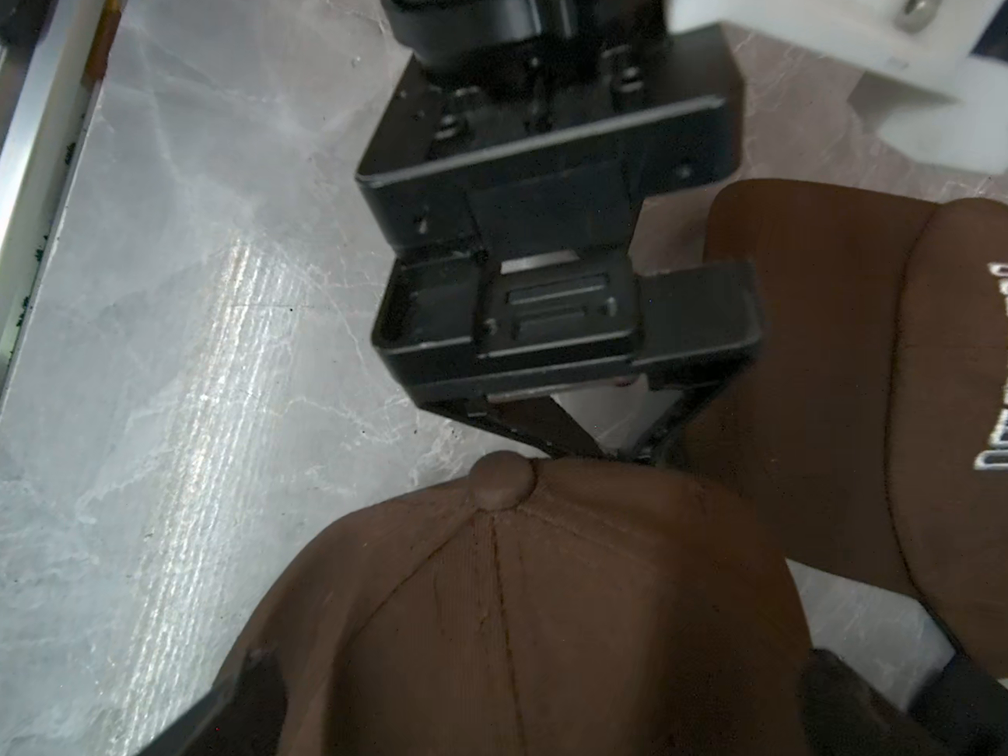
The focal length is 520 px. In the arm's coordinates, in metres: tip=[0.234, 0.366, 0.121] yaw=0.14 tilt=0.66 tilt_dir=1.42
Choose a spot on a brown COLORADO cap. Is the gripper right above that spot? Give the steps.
Brown COLORADO cap: at (989, 439)
Spot straight below the gripper: (519, 637)
Offset right in the picture ≈ 0.166 m
Offset up in the picture ≈ 0.046 m
Picture right, in the arm's axes = (cos(yaw), sin(yaw)) = (cos(0.14), sin(0.14)) = (0.990, 0.140)
Picture up, in the arm's axes = (-sin(yaw), cos(yaw)) = (-0.140, 0.990)
Move = offset right × picture right + offset up × picture up = 0.166 × (0.990, 0.140) + 0.046 × (-0.140, 0.990) = (0.158, 0.069) m
Target = tip + move = (0.234, 0.366) + (0.158, 0.069) = (0.392, 0.435) m
Distance to move = √(0.158² + 0.069²) = 0.172 m
Lined up (within 0.02 m)? 0.172 ≥ 0.02, so no
